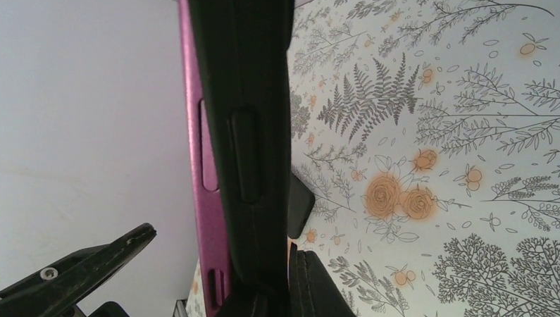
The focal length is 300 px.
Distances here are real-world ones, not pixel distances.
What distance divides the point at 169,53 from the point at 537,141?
66.2cm

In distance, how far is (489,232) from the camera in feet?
0.704

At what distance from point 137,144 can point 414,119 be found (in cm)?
58.8

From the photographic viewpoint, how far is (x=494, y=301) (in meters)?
0.203

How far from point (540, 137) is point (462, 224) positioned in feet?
0.261

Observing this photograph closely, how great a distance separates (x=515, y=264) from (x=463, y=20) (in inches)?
8.03

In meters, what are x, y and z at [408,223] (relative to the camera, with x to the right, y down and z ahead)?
(0.116, 0.059, 0.271)

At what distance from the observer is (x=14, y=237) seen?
0.602 m

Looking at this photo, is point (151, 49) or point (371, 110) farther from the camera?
point (151, 49)

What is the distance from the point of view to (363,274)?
30.2 cm

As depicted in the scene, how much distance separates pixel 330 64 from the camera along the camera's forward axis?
0.427m

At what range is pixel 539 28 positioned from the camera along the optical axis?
0.708ft

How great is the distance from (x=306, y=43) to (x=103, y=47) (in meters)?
0.416

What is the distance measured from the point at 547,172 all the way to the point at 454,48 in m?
0.132

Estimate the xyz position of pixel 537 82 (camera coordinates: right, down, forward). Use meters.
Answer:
(0.179, -0.053, 0.210)

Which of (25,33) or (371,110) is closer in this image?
(371,110)

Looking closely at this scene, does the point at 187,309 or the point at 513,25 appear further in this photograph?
the point at 187,309

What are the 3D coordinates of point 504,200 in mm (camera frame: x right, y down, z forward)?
(158, 30, 211)

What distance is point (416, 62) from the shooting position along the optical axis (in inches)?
11.84

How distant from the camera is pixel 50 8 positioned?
558 millimetres

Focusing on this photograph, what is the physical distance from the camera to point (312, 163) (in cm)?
41.6

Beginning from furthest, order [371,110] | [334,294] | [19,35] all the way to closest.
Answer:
[19,35] > [371,110] > [334,294]

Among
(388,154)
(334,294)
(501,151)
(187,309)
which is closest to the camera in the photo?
(334,294)
